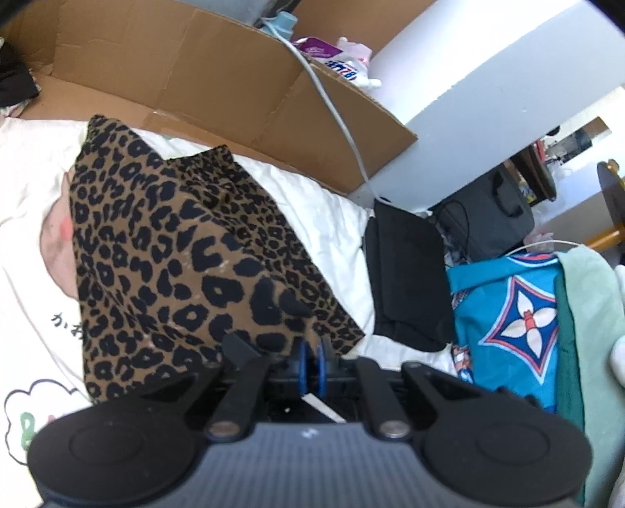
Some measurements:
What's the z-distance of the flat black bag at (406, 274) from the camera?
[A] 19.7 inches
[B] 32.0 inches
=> [A] 19.7 inches
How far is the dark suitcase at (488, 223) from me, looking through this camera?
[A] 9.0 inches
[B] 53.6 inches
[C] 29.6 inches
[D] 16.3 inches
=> [C] 29.6 inches
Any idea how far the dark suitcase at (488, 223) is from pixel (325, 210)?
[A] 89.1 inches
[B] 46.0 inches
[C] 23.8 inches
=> [C] 23.8 inches
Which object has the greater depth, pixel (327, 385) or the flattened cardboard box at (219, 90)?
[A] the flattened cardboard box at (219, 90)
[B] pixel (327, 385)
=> [A] the flattened cardboard box at (219, 90)
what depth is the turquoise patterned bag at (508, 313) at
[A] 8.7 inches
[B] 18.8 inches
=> [B] 18.8 inches
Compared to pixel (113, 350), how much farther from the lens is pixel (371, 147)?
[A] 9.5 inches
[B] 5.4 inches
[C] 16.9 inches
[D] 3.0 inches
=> [A] 9.5 inches
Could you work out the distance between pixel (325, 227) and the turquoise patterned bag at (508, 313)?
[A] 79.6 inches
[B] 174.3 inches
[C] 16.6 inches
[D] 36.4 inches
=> [C] 16.6 inches
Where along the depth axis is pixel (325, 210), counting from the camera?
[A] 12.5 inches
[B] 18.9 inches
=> [B] 18.9 inches
